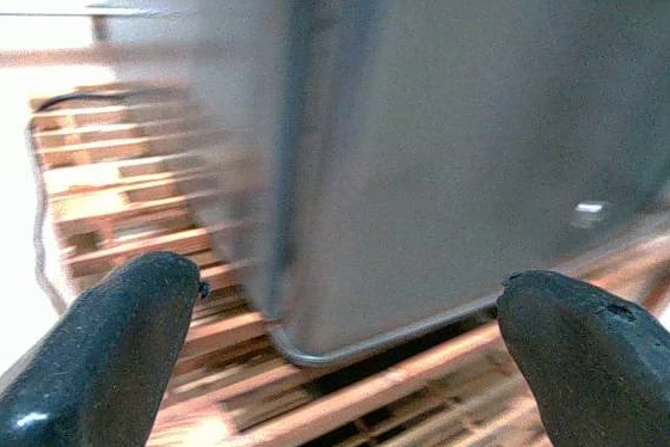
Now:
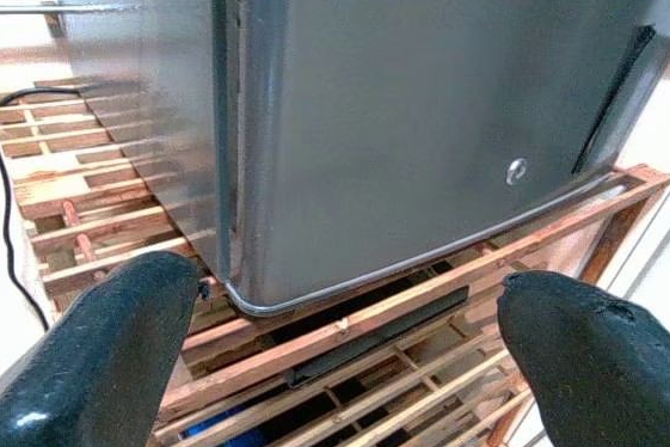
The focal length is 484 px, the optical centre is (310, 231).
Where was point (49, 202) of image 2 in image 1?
[85, 219]
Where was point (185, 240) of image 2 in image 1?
[225, 269]
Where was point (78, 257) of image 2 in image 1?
hidden
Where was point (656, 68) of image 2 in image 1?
out of view
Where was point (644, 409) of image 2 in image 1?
on the gripper
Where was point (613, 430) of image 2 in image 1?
on the gripper
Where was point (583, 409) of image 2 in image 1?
on the gripper
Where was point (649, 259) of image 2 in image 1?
out of view
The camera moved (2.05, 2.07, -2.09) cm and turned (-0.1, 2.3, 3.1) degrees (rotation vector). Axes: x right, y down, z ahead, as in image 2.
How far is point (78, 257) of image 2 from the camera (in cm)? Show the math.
In image 1: hidden, so can't triangulate
Depth ~ 33.2 cm
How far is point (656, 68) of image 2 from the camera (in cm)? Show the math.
In image 1: out of view, so can't triangulate
Depth ~ 40.4 cm
